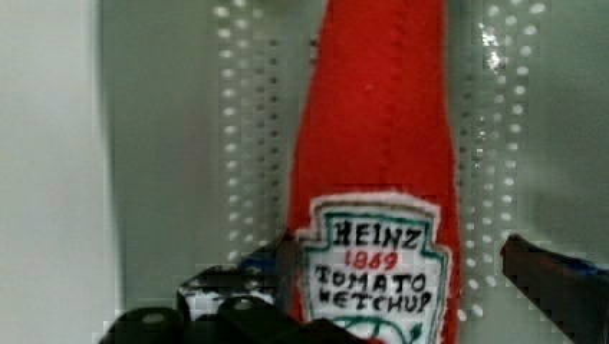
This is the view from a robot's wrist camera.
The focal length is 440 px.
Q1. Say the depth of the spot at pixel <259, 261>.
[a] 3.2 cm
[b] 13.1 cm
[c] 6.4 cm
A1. [b]

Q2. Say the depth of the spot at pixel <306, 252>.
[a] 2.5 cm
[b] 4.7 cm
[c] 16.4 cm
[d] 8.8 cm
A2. [c]

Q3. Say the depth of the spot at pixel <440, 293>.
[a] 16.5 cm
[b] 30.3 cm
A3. [a]

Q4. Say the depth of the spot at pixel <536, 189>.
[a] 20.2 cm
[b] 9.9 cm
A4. [a]

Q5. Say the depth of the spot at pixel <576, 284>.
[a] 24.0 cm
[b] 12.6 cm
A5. [b]

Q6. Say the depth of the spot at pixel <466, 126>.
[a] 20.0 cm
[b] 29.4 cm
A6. [a]

